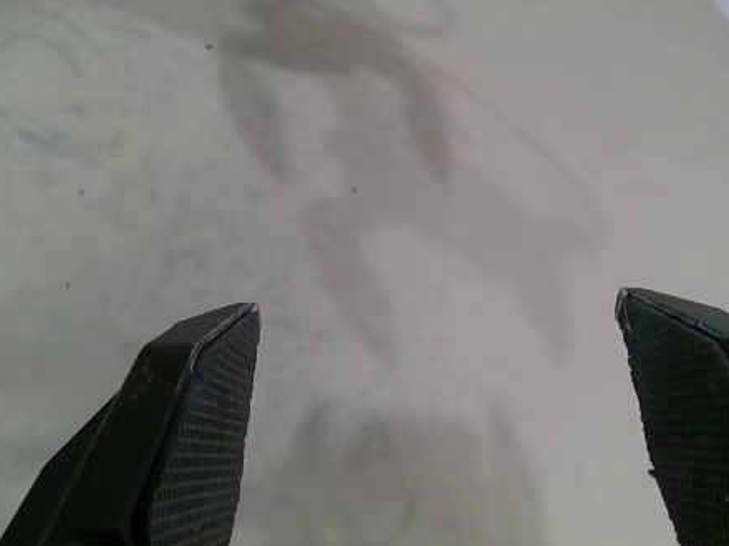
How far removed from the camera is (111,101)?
0.235 metres

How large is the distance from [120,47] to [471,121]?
6.37 inches

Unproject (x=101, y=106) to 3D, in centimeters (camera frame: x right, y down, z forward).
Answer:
(-9.2, -5.8, 23.1)

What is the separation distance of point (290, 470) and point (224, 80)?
0.161 metres

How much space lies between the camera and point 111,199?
211mm

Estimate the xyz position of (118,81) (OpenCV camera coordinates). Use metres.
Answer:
(-0.090, -0.070, 0.241)

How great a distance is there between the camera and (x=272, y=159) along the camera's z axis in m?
0.252

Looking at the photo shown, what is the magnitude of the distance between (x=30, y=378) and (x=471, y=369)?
139mm

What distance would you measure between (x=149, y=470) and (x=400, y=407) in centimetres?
15.1

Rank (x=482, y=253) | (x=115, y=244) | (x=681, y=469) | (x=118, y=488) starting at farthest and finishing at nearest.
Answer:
(x=482, y=253) → (x=115, y=244) → (x=681, y=469) → (x=118, y=488)

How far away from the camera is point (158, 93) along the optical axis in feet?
0.809

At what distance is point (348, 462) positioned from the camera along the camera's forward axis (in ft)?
0.631

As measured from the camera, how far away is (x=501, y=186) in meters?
0.302

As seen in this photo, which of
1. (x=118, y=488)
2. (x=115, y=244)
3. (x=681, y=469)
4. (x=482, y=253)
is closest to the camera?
(x=118, y=488)

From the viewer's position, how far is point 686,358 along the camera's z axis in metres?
0.082

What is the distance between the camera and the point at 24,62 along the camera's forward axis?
22.8 cm

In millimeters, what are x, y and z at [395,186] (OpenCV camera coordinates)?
(13, -36, 272)

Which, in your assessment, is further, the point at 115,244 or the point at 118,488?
the point at 115,244

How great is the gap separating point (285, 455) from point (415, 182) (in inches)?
5.37

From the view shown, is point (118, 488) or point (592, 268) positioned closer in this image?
point (118, 488)

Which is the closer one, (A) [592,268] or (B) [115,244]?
(B) [115,244]

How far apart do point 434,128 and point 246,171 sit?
0.340 feet

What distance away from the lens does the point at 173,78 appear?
0.834 ft
